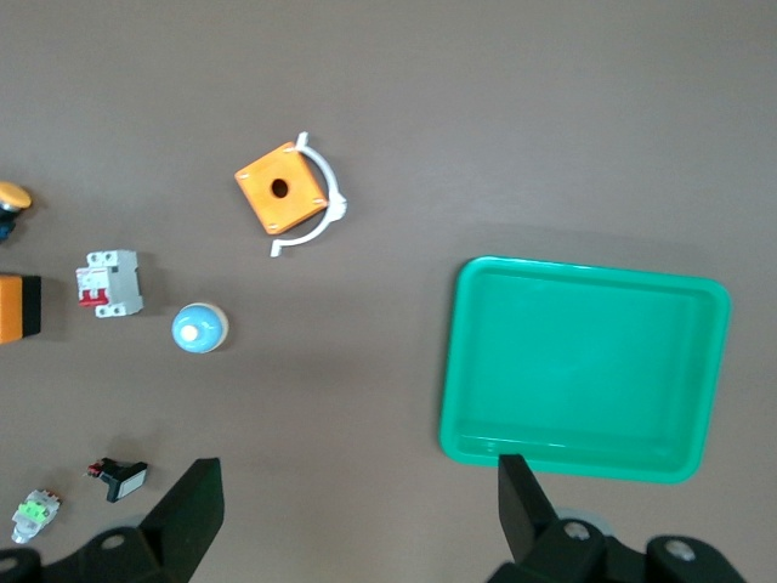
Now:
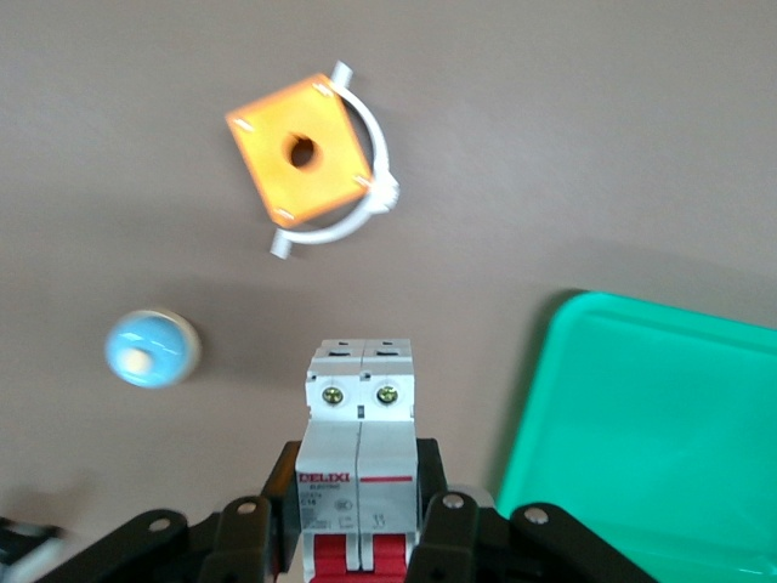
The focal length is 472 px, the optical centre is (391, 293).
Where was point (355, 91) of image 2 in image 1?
[312, 147]
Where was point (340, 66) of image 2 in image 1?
[301, 134]
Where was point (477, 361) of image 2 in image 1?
[417, 315]
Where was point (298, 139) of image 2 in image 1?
[277, 181]
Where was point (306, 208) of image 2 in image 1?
[287, 223]
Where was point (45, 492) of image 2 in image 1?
[135, 438]
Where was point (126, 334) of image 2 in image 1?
[182, 319]
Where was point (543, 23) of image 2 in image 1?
[426, 90]
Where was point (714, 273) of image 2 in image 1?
[571, 236]
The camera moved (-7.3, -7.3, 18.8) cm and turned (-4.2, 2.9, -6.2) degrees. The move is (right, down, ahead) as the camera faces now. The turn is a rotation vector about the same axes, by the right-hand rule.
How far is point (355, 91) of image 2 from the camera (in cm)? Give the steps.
In image 1: (312, 147)
Lens distortion: small
Corrected for the turn = (312, 147) rotated by (4.2, -2.9, 6.2) degrees = (304, 97)
Disparity in x = 304 - 355 = -51 px
Pixels from centre = 304 - 391 = -87 px
Depth = (focal length × move right - pixels from centre × move ahead) / disparity = (472 × (-7.3) - (-87) × 18.8) / (-51) = (-3445.6 - (-1635.6)) / (-51) = -1810 / (-51) = 35.5 cm
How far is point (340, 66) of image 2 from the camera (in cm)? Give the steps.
In image 1: (301, 134)
Lens distortion: small
Corrected for the turn = (301, 134) rotated by (4.2, -2.9, 6.2) degrees = (293, 82)
Disparity in x = 293 - 340 = -47 px
Pixels from centre = 293 - 391 = -98 px
Depth = (focal length × move right - pixels from centre × move ahead) / disparity = (472 × (-7.3) - (-98) × 18.8) / (-47) = (-3445.6 - (-1842.4)) / (-47) = -1603.2 / (-47) = 34.1 cm
